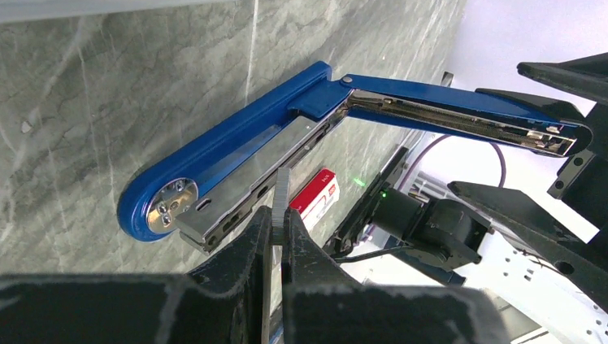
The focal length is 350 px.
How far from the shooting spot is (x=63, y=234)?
127 millimetres

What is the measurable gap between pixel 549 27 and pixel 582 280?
0.43 metres

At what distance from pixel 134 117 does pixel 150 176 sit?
2.6 cm

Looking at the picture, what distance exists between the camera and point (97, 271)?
0.490 ft

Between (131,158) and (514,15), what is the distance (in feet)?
1.87

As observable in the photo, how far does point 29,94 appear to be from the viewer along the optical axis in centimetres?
9.8

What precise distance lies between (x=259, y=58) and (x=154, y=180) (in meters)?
0.08

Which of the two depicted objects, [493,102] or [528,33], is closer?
[493,102]

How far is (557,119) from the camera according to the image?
0.20m

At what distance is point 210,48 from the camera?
146 millimetres

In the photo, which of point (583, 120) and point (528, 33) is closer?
point (583, 120)

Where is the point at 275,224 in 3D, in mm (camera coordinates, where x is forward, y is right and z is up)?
(120, -10, -18)

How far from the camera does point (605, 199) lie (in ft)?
0.73

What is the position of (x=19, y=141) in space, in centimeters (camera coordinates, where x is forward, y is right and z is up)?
(10.1, -8.5, 0.9)

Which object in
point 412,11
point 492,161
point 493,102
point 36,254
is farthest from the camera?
point 492,161

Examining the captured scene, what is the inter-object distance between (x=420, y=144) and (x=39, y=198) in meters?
0.60

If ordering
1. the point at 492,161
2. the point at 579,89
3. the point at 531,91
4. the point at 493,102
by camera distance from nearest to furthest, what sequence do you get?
the point at 579,89
the point at 493,102
the point at 531,91
the point at 492,161

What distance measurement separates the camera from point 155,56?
126mm

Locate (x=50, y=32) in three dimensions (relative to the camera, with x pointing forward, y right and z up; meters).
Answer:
(0.095, -0.071, 0.039)

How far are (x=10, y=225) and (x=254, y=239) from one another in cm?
8.0

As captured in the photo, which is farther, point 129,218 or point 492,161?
point 492,161

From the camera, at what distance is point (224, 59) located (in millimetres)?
156

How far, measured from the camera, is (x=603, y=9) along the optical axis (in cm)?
45.4
